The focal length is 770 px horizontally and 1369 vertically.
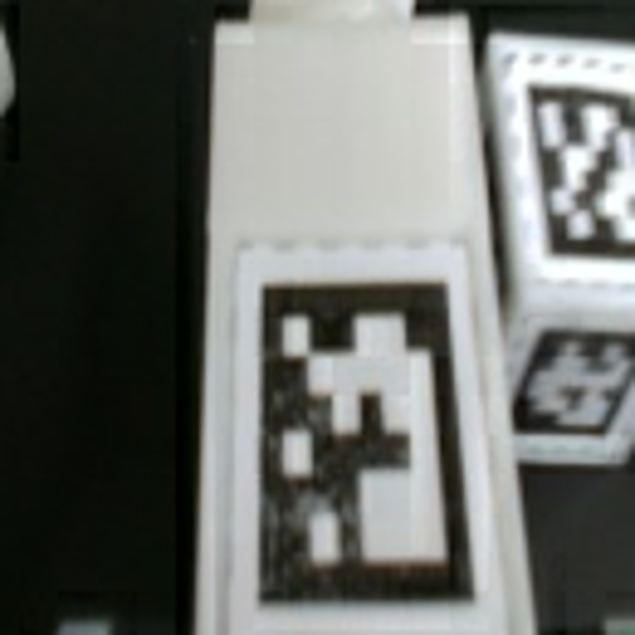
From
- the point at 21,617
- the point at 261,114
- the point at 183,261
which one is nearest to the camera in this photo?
the point at 261,114

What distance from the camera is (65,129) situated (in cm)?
15.1

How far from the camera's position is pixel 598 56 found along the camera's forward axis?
0.441 feet

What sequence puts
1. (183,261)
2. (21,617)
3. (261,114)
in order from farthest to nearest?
(183,261), (21,617), (261,114)

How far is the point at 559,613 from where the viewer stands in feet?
0.448

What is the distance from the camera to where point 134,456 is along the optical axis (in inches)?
5.25

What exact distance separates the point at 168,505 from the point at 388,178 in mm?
64

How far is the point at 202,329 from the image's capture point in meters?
0.143

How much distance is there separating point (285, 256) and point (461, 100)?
0.023 m

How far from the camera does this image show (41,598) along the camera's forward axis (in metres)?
0.124

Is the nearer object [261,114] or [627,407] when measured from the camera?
[261,114]

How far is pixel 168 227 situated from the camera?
148 mm

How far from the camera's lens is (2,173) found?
14.6cm

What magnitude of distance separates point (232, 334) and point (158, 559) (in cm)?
5.8

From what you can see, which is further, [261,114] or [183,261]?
[183,261]

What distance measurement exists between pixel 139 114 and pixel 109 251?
2.0cm

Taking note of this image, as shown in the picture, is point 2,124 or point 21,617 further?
point 2,124

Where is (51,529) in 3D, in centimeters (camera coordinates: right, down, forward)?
(-4.4, 2.0, 12.7)

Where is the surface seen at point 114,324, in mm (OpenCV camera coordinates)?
(-37, 1, 140)

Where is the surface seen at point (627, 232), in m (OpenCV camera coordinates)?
(0.049, -0.008, 0.124)

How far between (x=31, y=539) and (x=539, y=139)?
0.091 meters

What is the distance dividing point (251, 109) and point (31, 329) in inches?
2.75

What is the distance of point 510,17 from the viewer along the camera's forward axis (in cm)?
17.9
